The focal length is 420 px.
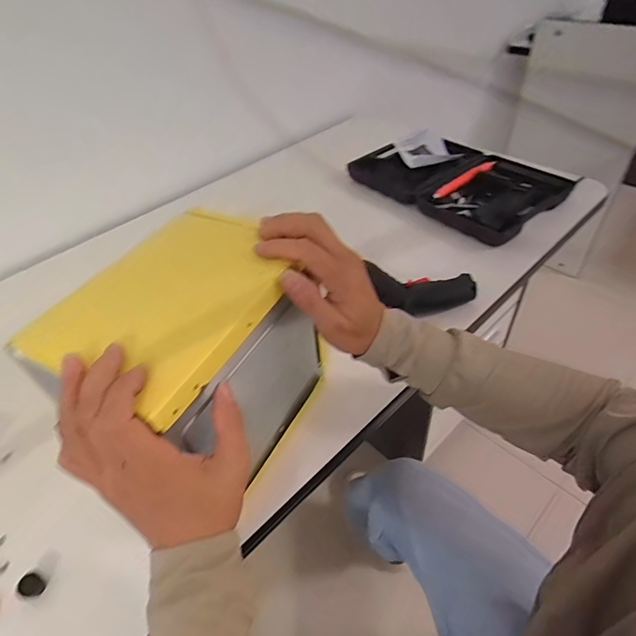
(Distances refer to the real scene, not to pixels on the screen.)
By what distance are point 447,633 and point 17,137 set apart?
0.898 meters

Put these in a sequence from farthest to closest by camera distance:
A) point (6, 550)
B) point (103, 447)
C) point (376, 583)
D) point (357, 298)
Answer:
1. point (376, 583)
2. point (6, 550)
3. point (357, 298)
4. point (103, 447)

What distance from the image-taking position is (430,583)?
553mm

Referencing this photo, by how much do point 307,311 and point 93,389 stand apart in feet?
0.520

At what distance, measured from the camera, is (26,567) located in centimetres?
36.9

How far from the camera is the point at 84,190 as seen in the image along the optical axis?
66.7cm

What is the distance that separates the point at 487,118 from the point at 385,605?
1.098 metres

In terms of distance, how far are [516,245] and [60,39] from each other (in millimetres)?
707

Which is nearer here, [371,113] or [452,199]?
[452,199]

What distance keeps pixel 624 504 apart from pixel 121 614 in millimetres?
402

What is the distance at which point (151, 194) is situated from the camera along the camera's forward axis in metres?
0.695

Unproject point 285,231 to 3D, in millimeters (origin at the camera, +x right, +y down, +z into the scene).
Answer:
(-27, -72, 347)

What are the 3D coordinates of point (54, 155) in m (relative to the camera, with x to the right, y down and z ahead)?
(-0.402, -0.247, 0.636)

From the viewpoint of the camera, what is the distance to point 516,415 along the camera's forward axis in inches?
14.12

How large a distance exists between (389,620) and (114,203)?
1036 millimetres

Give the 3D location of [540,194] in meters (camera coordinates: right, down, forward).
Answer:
(0.354, -0.197, 0.667)

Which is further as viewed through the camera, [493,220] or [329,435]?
[493,220]

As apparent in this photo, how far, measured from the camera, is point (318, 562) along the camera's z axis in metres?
1.027

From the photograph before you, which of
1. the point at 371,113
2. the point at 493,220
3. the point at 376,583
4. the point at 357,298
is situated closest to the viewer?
the point at 357,298

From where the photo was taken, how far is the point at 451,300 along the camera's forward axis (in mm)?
528

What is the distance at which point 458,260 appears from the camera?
2.193ft

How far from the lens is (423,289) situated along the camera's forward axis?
1.744ft

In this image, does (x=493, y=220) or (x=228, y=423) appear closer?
(x=228, y=423)
